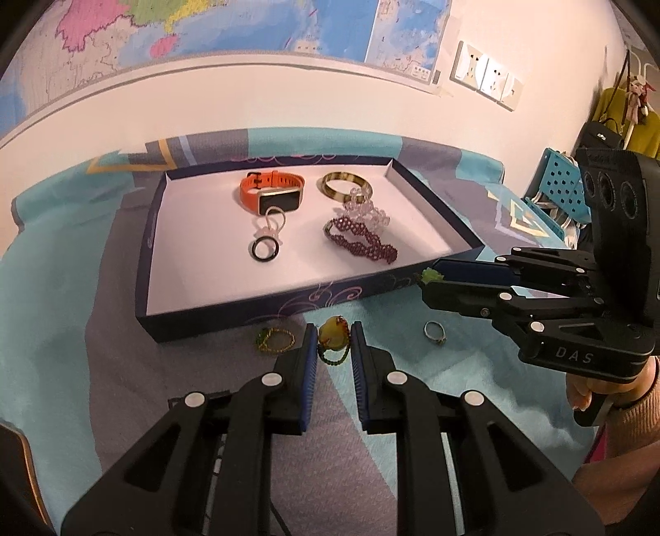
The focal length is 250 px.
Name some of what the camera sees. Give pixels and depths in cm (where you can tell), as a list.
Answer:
- yellow-stone ring [331,334]
- silver ring [434,332]
- dark blue tray [232,318]: 14.6 cm
- orange watch [270,187]
- gold bangle [343,185]
- gold-green bead ring [274,341]

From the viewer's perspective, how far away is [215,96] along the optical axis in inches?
9.78

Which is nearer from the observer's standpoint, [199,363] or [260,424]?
[260,424]

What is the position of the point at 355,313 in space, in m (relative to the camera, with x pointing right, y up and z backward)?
(0.017, -0.034, -0.183)

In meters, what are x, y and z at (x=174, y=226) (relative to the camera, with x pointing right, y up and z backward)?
(-0.148, 0.037, -0.203)

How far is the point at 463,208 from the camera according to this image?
33.5 cm

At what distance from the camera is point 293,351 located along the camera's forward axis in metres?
0.10

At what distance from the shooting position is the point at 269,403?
0.228 ft

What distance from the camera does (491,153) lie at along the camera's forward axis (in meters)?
0.51

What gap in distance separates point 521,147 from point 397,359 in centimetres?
75.6

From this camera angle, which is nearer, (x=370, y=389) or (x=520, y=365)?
(x=370, y=389)

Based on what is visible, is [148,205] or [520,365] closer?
[520,365]

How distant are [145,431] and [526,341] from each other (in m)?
0.20

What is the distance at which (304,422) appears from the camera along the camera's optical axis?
0.07 metres

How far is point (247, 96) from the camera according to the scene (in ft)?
0.88

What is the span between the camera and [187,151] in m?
0.27

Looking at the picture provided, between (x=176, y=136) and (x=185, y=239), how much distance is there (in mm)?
182

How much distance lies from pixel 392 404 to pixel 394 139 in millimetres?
414
